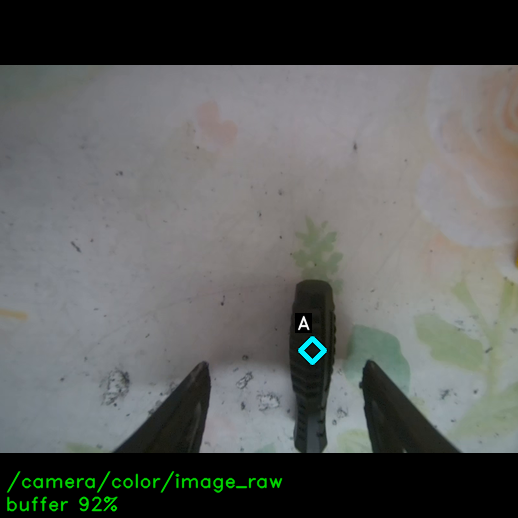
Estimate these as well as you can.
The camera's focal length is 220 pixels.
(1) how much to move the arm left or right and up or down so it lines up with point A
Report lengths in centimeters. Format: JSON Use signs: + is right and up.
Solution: {"right_cm": 1.0, "up_cm": 1.9}
